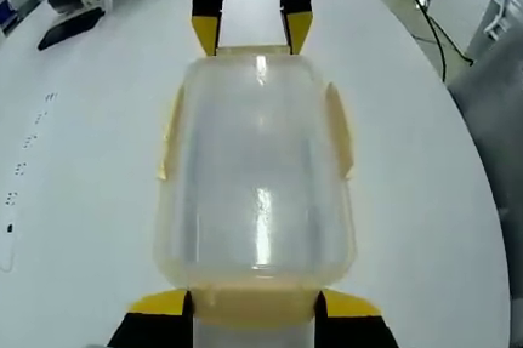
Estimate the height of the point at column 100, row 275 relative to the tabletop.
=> About 0 millimeters
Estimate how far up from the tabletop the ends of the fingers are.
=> About 65 millimeters
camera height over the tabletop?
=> About 198 millimeters
